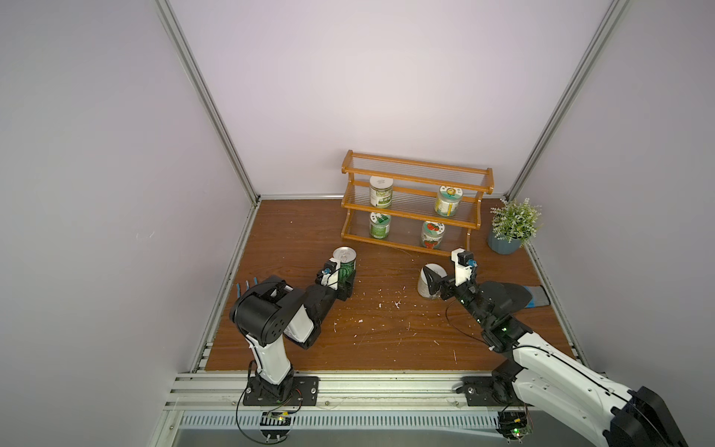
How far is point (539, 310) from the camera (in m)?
0.912
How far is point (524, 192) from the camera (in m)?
1.194
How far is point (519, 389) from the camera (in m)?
0.616
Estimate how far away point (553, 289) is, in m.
0.993
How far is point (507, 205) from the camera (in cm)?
96.8
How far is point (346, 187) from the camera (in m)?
1.031
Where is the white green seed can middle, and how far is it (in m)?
(381, 187), 0.919 m
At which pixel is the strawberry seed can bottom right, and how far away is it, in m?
(431, 237), 0.985 m
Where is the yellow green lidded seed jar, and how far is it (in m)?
(448, 200), 0.906 m
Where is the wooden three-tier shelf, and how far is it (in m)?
(417, 206), 0.990 m
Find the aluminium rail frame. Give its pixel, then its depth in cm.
(348, 400), 74.0 cm
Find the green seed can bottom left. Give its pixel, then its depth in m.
(380, 223), 1.012 m
